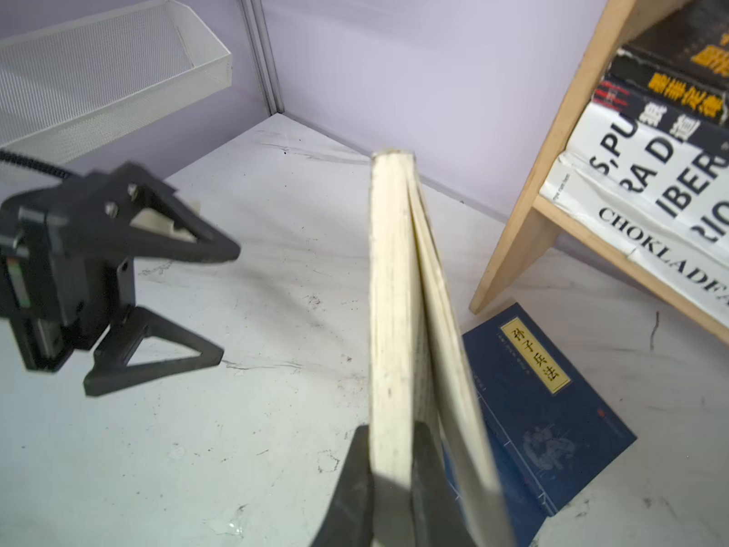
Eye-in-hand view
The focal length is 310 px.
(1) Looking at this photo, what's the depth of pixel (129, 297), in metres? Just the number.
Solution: 0.249
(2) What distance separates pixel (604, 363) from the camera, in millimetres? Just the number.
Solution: 387
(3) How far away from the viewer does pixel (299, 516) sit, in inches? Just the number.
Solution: 12.5
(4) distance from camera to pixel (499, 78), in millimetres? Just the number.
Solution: 420
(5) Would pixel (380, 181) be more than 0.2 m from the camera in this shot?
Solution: no
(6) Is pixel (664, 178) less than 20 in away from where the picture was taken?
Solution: yes
